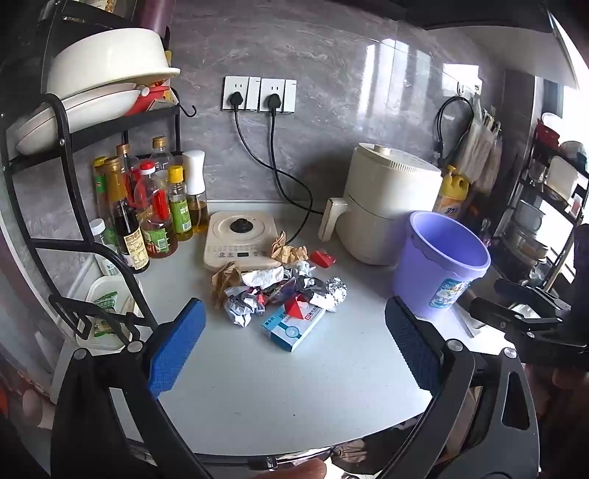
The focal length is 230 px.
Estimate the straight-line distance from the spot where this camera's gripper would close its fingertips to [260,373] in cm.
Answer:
23.7

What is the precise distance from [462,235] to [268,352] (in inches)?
18.38

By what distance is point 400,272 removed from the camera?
42.5 cm

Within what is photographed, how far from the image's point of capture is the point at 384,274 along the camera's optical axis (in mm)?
504

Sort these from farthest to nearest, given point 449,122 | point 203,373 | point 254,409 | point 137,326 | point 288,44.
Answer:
point 449,122 → point 288,44 → point 137,326 → point 203,373 → point 254,409

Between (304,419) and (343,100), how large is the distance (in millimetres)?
670

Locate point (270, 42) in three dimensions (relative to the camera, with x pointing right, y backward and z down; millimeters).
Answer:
(-57, -388, -459)

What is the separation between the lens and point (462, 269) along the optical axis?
0.289 m

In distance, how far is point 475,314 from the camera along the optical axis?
0.134 meters

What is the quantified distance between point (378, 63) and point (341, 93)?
0.497 ft

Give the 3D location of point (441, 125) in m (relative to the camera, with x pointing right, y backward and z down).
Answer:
(0.486, -0.566, -0.366)

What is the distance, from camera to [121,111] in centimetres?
18.3

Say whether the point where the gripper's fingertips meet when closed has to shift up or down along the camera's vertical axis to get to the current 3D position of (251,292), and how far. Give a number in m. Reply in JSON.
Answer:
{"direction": "down", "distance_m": 0.054}

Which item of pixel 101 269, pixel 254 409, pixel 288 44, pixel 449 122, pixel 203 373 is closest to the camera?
pixel 254 409

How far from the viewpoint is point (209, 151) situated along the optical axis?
52.6 centimetres

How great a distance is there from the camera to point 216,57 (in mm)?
388

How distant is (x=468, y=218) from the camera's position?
2.386 feet

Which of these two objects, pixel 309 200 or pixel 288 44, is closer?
pixel 288 44

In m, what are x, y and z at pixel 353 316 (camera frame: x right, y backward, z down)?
(0.112, -0.399, 0.151)

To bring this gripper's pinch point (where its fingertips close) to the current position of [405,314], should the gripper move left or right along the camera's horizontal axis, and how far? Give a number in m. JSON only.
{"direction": "right", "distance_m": 0.051}

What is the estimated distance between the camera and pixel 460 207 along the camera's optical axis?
682 mm

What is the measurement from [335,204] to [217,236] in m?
0.281

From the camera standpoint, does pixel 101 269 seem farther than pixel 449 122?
No

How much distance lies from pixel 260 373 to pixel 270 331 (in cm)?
7.0

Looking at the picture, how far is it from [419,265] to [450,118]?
574 mm

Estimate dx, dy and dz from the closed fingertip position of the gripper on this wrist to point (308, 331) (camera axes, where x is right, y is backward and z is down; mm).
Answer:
(24, -219, 121)
